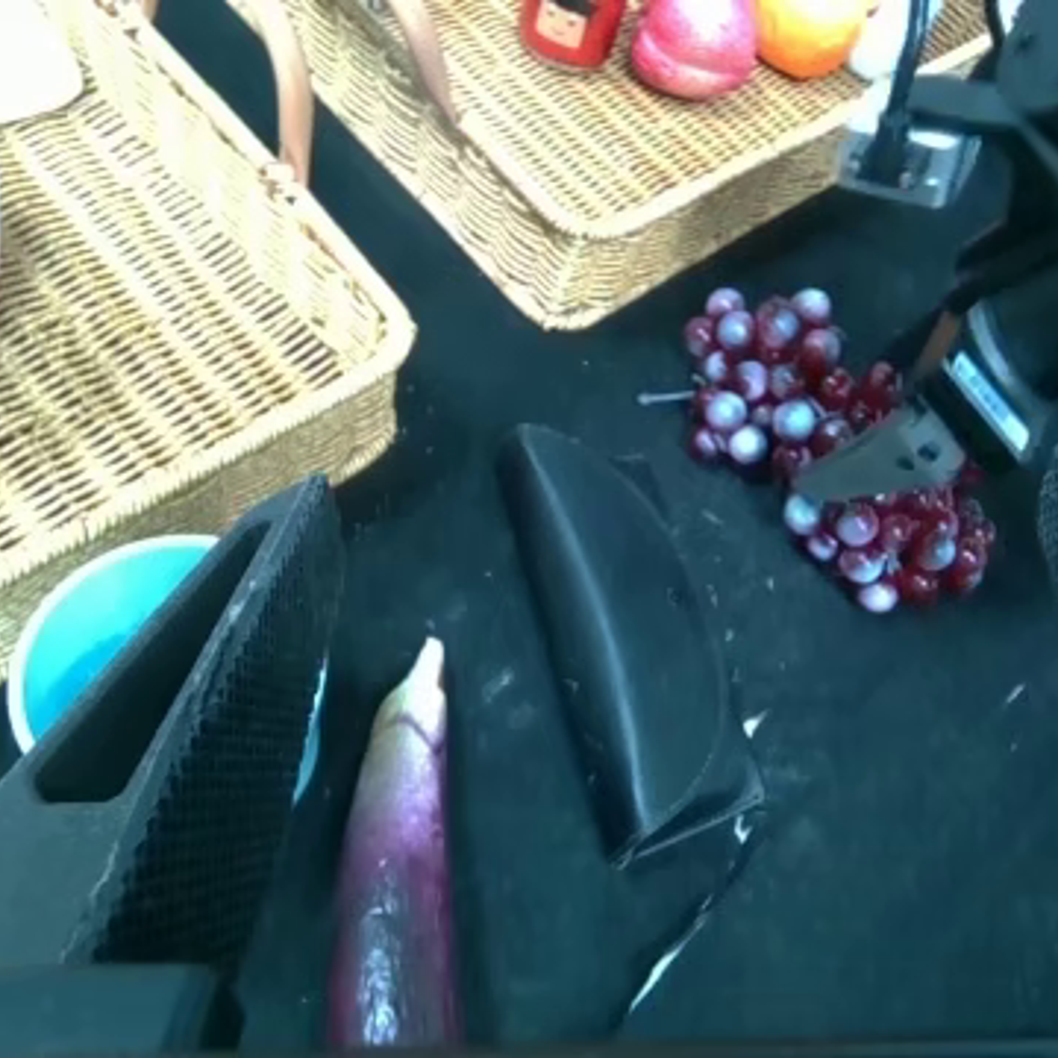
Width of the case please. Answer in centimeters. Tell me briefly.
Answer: roughly 6.6 centimetres
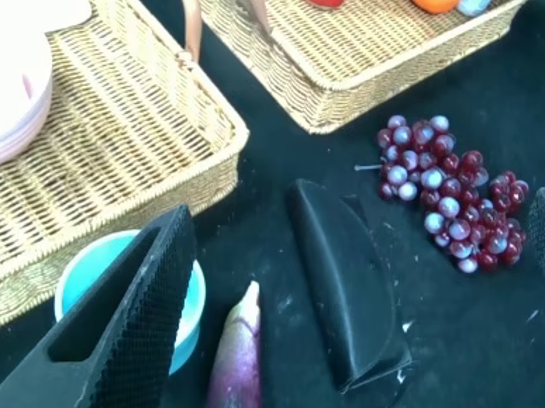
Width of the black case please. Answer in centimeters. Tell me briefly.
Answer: roughly 6.4 centimetres
